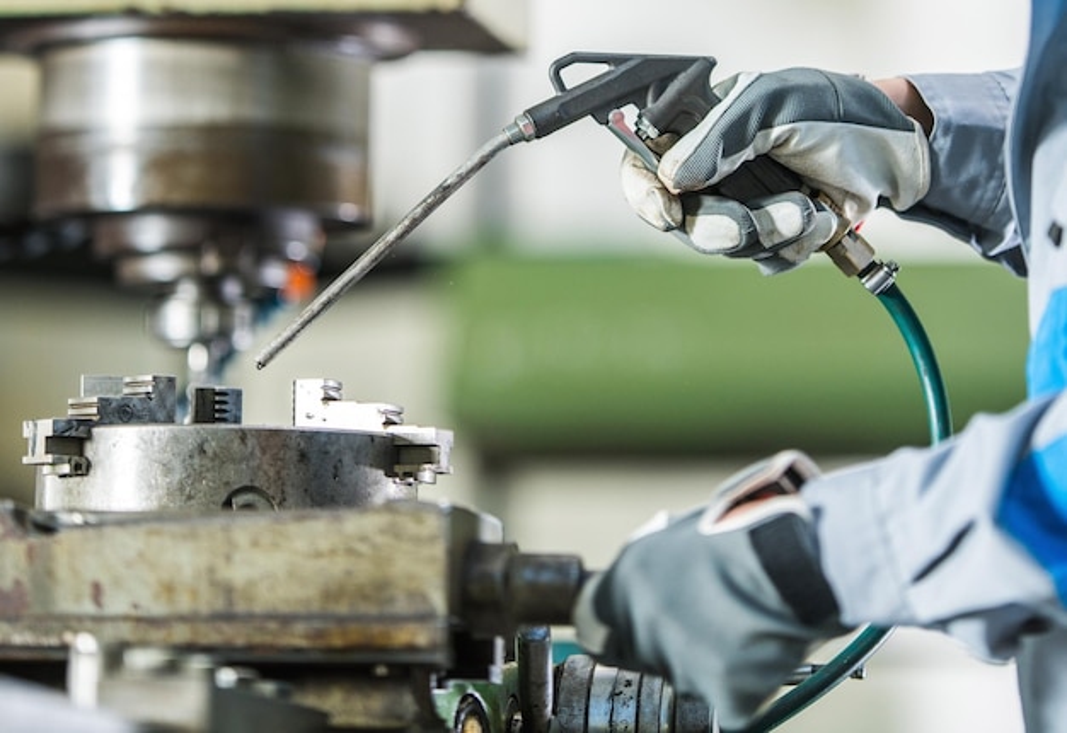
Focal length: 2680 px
As seen in the photo, which lies farther from the camera: the air blow gun at (609, 104) or the cylindrical metal part at (203, 128)?
cylindrical metal part

i need the depth for the work glove at (800, 140)
In m, please. Number only.
1.50

How far from the camera would you say the spot at (232, 305) is? In m, please. Number only.
2.05

What's the depth of the jacket sleeve at (970, 162) in this frame? In m, please. Number only.
1.60

